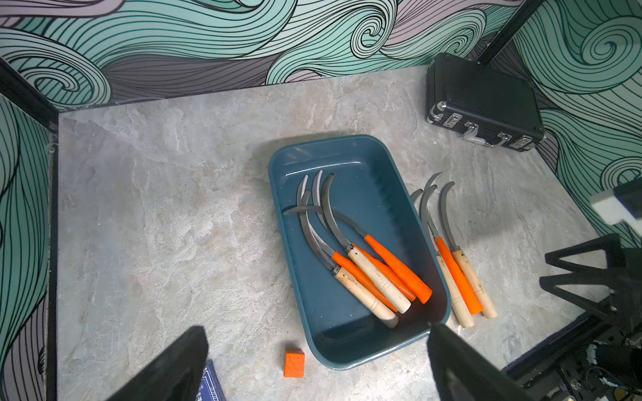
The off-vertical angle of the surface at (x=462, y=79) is 90°.
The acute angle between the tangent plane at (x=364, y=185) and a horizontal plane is 3°.
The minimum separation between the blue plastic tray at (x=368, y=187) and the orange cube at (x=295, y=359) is 0.012 m.
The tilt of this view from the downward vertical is 25°.
